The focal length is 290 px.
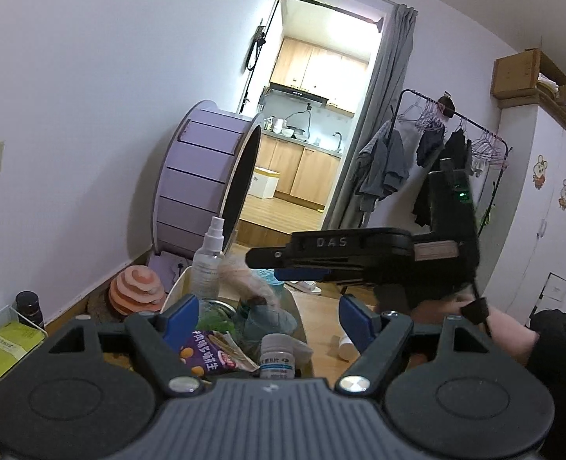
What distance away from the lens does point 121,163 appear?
0.92 metres

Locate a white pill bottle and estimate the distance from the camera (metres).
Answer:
(276, 359), 0.202 metres

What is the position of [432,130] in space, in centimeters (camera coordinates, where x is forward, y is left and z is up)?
(173.6, -103.6, 67.9)

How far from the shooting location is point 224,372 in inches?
7.33

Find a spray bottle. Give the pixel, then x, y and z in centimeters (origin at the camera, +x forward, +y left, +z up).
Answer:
[206,266], at (32.1, 8.6, -4.1)

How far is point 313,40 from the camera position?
3299 mm

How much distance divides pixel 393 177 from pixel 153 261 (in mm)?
1476

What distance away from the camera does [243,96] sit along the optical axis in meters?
2.43

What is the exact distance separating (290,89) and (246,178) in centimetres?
235.6

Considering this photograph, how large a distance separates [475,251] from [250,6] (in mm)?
2087

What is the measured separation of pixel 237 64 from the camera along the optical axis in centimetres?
184.9

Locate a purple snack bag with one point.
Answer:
[204,354]

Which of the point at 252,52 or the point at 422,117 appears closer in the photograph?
the point at 422,117

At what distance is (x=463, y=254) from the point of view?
0.18 metres

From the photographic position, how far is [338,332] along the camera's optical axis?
43.6cm

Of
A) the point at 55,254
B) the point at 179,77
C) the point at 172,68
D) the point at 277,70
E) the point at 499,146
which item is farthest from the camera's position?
the point at 277,70

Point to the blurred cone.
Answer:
(246, 279)

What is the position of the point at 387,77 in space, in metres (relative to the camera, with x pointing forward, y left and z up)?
(1.863, -0.791, 1.129)

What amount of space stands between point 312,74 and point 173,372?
13.246 feet

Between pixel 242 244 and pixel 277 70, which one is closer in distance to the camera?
pixel 242 244

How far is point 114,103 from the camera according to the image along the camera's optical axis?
0.74 metres

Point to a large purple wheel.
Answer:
(210, 183)
